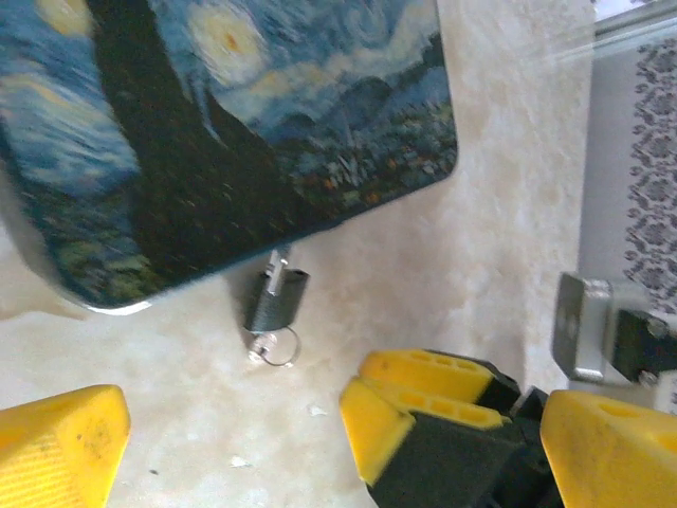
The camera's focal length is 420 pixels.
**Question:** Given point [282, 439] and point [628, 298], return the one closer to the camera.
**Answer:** point [628, 298]

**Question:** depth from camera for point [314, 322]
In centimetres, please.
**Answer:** 23.9

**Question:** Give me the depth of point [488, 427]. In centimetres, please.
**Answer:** 14.9

